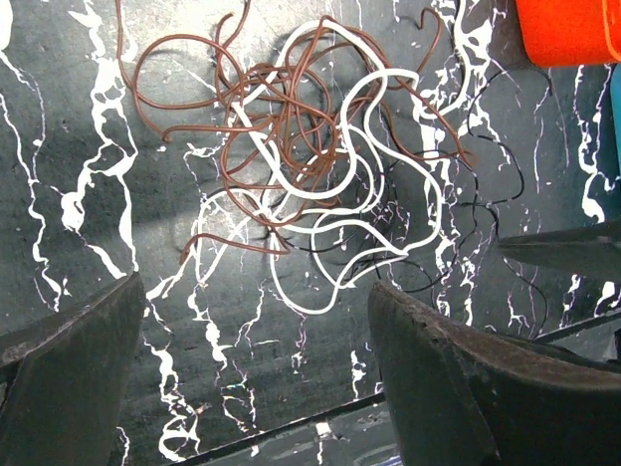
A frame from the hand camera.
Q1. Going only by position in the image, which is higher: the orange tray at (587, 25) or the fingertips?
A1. the orange tray at (587, 25)

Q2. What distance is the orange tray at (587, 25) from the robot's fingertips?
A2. about 23.9 cm

